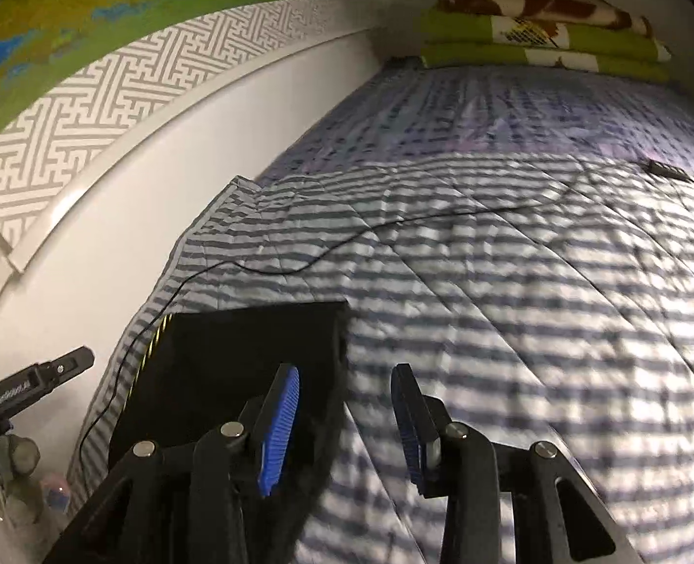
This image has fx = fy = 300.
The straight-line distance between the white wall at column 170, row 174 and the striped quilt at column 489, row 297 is 519 mm.
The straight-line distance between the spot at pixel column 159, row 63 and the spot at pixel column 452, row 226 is 513 mm.
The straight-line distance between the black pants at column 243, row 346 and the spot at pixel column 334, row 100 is 840 mm.
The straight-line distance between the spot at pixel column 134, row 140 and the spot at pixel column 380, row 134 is 441 mm.
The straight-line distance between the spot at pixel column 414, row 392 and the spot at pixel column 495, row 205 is 256 mm.
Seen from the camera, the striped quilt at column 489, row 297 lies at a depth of 215 mm.
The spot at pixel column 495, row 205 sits 280 mm from the camera.
